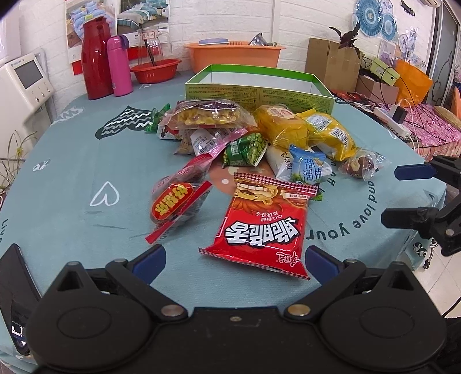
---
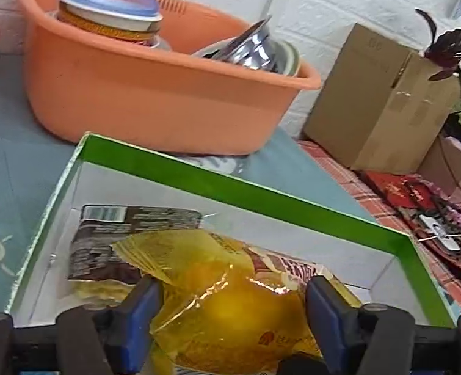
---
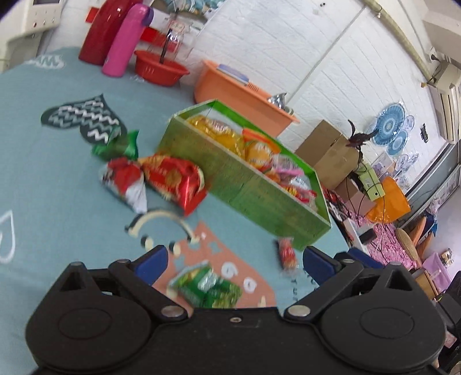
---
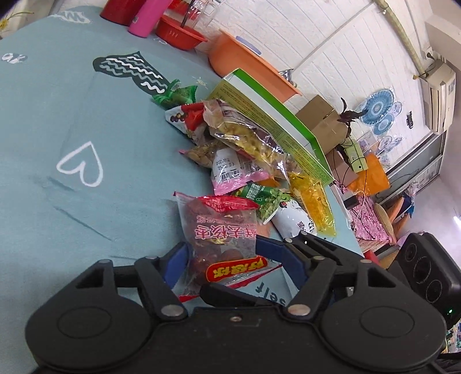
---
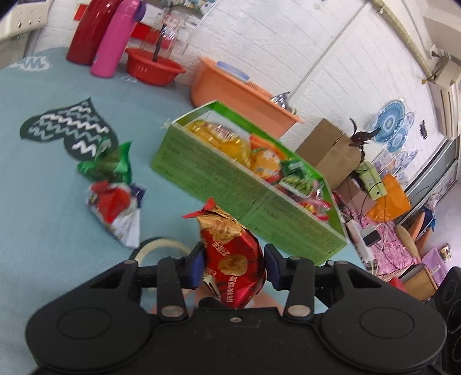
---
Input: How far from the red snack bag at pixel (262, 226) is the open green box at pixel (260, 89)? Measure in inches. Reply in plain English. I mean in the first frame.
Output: The estimated distance from the red snack bag at pixel (262, 226) to the open green box at pixel (260, 89) is 10.4in.
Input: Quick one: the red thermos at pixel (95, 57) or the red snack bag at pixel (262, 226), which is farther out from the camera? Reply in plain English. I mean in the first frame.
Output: Comparing the red snack bag at pixel (262, 226) with the red thermos at pixel (95, 57), the object at greater depth is the red thermos.
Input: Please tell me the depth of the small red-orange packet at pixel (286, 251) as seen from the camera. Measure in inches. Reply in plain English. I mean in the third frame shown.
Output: The distance between the lens and the small red-orange packet at pixel (286, 251) is 11.0in.
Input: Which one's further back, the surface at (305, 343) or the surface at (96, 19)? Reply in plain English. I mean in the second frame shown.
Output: Of the surface at (305, 343) and the surface at (96, 19), the one with the larger depth is the surface at (96, 19).
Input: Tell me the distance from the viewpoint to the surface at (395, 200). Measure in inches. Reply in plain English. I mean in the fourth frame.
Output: Seen from the camera, the surface at (395, 200) lies at a depth of 95.6in.
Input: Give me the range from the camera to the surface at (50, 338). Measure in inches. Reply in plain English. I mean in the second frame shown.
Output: From the lens, the surface at (50, 338) is about 3.6in away.
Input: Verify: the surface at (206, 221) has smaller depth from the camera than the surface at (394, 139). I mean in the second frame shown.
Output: yes
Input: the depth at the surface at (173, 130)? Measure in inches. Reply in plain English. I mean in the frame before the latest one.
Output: The surface at (173, 130) has a depth from the camera of 10.0in.
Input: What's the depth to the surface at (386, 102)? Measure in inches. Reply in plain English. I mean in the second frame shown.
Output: The surface at (386, 102) sits 30.1in from the camera.
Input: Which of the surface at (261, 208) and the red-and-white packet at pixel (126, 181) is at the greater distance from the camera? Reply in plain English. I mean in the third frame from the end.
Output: Of the surface at (261, 208) and the red-and-white packet at pixel (126, 181), the camera is farther from the surface at (261, 208).
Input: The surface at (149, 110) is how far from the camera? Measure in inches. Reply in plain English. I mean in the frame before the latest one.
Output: From the lens, the surface at (149, 110) is about 9.7in away.
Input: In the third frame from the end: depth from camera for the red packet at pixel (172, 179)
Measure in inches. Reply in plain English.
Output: Judging by eye, the red packet at pixel (172, 179) is 9.3in from the camera.
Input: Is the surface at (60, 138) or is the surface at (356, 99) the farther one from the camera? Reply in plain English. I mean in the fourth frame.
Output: Seen from the camera, of the surface at (60, 138) and the surface at (356, 99) the further one is the surface at (356, 99).
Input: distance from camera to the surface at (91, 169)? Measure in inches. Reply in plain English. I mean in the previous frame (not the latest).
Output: In camera coordinates, the surface at (91, 169) has a depth of 5.8in.
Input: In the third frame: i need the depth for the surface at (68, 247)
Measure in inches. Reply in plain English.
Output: Seen from the camera, the surface at (68, 247) lies at a depth of 5.4in.
